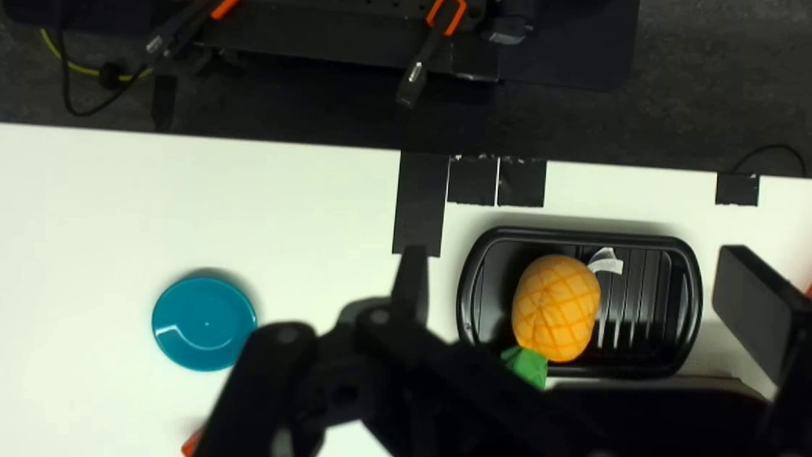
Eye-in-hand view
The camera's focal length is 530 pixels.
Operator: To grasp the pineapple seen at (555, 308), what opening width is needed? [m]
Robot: 0.077 meters
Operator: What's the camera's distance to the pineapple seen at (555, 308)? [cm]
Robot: 48.1 centimeters
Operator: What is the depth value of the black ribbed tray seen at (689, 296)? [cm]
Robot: 55.5 centimeters
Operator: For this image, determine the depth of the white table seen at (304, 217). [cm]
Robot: 53.8 centimeters
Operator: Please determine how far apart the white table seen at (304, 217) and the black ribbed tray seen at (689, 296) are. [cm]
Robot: 40.4 centimeters
